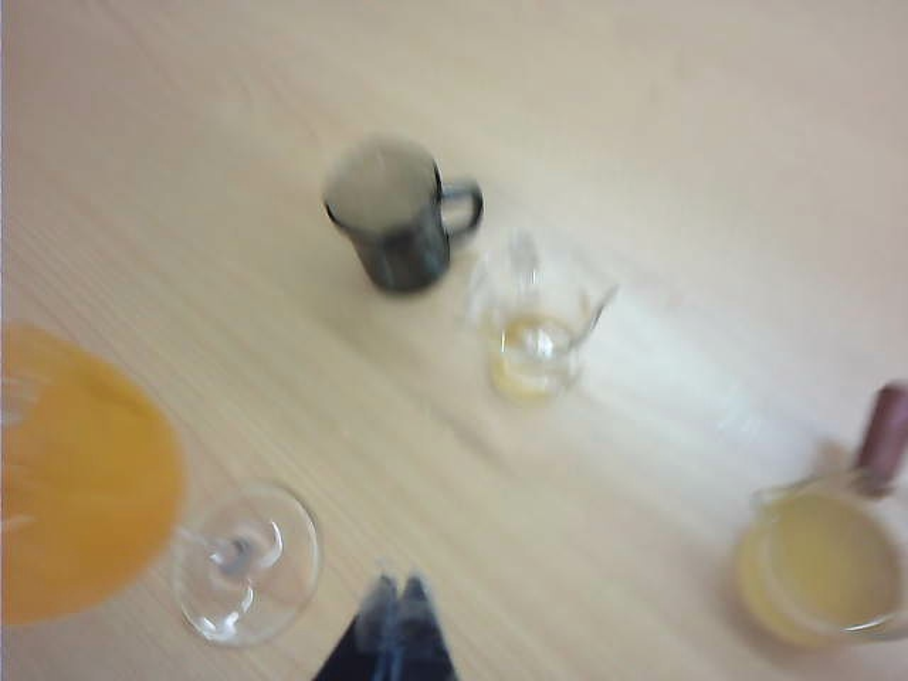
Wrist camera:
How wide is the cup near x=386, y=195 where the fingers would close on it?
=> About 3.0 in
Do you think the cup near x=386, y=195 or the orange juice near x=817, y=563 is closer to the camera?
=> The orange juice
